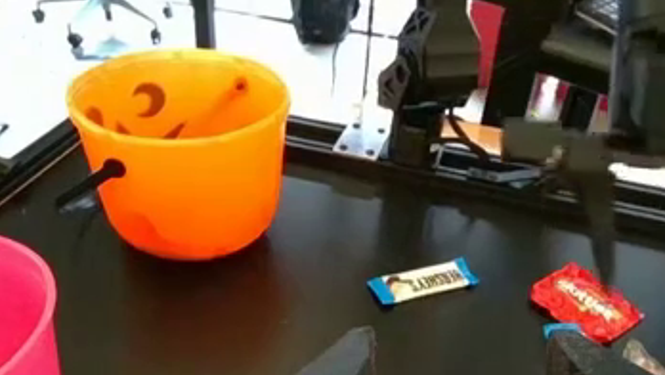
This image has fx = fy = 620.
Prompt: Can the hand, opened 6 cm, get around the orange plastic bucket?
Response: No.

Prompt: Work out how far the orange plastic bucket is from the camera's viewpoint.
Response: 58.3 cm.

